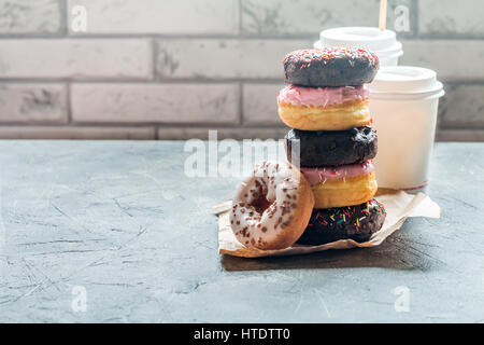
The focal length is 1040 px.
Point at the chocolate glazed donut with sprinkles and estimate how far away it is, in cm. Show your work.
Location: (330, 67)
Opposite edges: (284, 68), (378, 66)
Size in the image = √((378 - 284)² + (68 - 66)²) = 94 px
Actual size ≈ 7.9 cm
Depth = focal length · actual size / size in the image = 1040 · 7.9 / 94 = 87.4 cm
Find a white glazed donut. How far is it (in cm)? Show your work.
Location: (271, 207)
Opposite edges: (248, 246), (295, 168)
Size in the image = √((295 - 248)² + (246 - 168)²) = 91 px
Actual size ≈ 7.6 cm
Depth = focal length · actual size / size in the image = 1040 · 7.6 / 91 = 86.9 cm
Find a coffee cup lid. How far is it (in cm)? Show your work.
Location: (359, 38)
Opposite edges: (319, 36), (396, 40)
Size in the image = √((396 - 319)² + (40 - 36)²) = 77 px
Actual size ≈ 7.8 cm
Depth = focal length · actual size / size in the image = 1040 · 7.8 / 77 = 105.4 cm
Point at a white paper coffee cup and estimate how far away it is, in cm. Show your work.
Location: (404, 124)
Opposite edges: (401, 189), (407, 66)
Size in the image = √((407 - 401)² + (189 - 66)²) = 123 px
Actual size ≈ 12.0 cm
Depth = focal length · actual size / size in the image = 1040 · 12.0 / 123 = 101.5 cm
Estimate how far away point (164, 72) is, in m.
1.335
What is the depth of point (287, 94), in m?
0.903
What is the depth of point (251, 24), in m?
1.308
